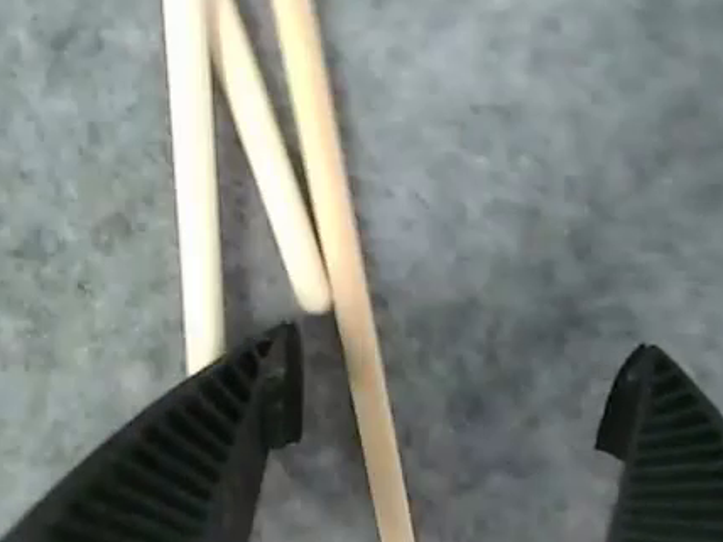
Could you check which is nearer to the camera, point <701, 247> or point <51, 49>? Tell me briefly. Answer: Point <51, 49> is nearer the lens.
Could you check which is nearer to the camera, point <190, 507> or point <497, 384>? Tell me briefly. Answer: Point <190, 507> is nearer the lens.
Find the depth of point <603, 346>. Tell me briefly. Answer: Depth: 14.6 cm.
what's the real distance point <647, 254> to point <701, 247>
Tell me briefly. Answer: approx 1.1 cm
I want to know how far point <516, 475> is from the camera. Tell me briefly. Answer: Roughly 14.9 cm.
